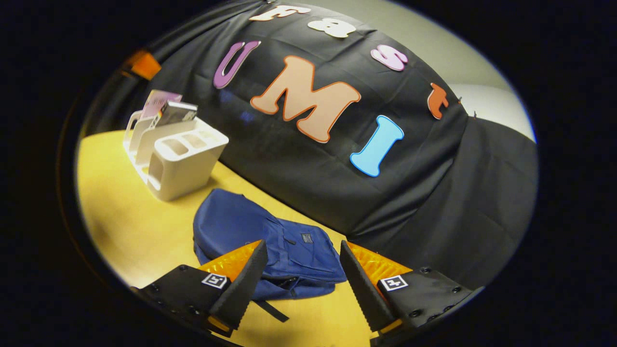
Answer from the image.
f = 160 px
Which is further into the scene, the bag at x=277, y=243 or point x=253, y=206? point x=253, y=206
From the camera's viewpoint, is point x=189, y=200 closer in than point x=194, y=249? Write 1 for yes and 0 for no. 0
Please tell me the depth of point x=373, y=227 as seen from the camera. roughly 694 millimetres
